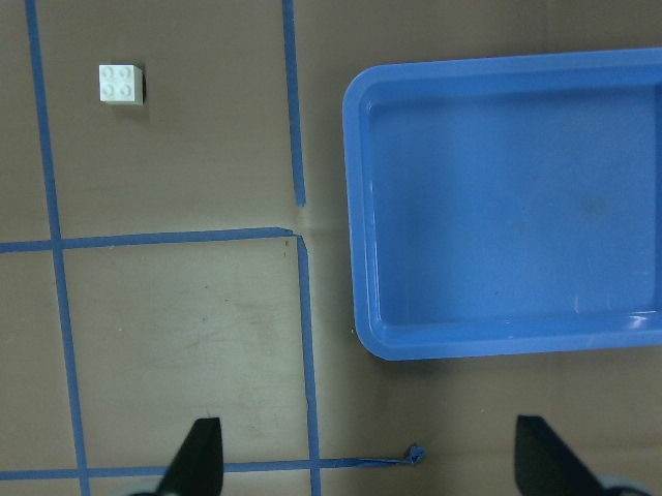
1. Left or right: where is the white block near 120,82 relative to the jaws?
left
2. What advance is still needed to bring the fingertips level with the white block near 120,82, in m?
0.286
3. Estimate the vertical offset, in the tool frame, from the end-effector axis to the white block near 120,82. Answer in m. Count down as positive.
-0.176
